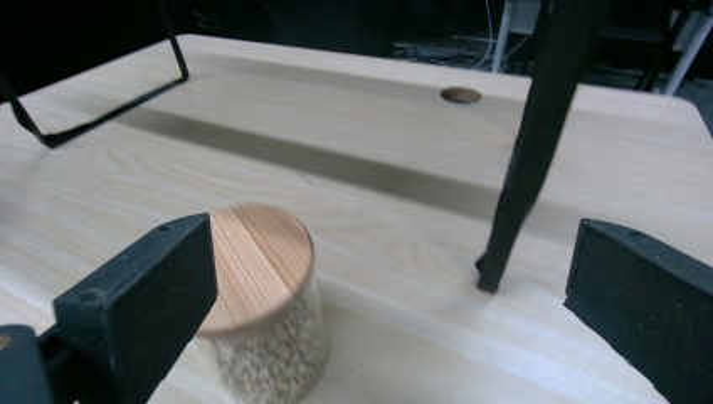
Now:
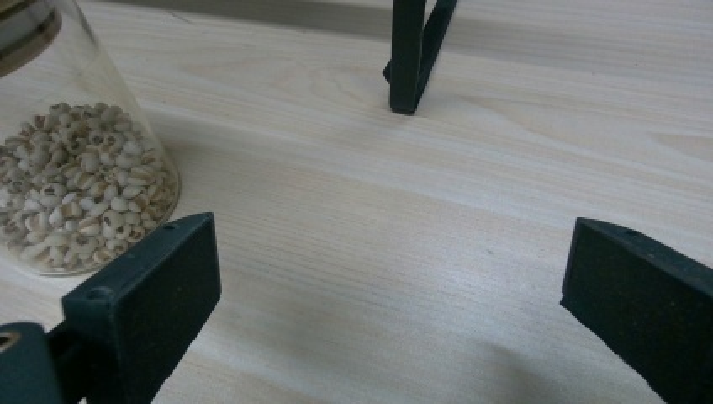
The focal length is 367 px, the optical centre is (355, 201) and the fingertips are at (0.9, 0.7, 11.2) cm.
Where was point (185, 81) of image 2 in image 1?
[318, 243]
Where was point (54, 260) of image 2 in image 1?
out of view
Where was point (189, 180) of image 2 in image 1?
[334, 339]
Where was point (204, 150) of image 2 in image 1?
[341, 312]
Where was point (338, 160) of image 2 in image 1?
[442, 332]
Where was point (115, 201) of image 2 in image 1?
[301, 366]
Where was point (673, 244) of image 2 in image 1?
out of view
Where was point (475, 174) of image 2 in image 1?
[547, 355]
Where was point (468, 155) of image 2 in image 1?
[540, 336]
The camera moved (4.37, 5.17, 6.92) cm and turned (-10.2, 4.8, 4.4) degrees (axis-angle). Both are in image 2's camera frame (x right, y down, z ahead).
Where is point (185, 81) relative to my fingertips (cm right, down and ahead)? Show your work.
Same point in image 1: (318, 243)
Lens distortion: small
With the camera's turn undone = (318, 243) rotated by (10.2, -4.8, -4.4) degrees = (288, 182)
Shift in x = 288 - 185 = 103 px
Pixels from centre = 288 - 355 = -67 px
Depth = (focal length · move right - pixels from centre · move ahead) / shift = (367 · 4.37 - (-67) · 6.92) / 103 = (1603.79 - (-463.64)) / 103 = 2067.43 / 103 = 20.1 cm
Right of the camera = (x - centre x) · depth / focal length = (185 - 355) · 20.1 / 367 = -9.3 cm
Down from the camera = (y - centre y) · depth / focal length = (81 - 201) · 20.1 / 367 = -6.6 cm
Offset = (right, down, depth) - fingertips = (-9.3, -6.6, 20.1) - (0.9, 0.7, 11.2) = (-10.2, -7.3, 8.9) cm
Would closing now pinch that exact spot? no
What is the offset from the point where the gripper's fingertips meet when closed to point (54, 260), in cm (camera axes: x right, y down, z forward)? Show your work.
Same point in image 1: out of view, so can't triangulate
Depth ≈ 12.1 cm
Right of the camera ≈ -10.1 cm
Down from the camera ≈ 1.9 cm
Offset = (right, down, depth) - fingertips = (-10.1, 1.9, 12.1) - (0.9, 0.7, 11.2) = (-11.0, 1.2, 0.9) cm
Would closing now pinch that exact spot? no
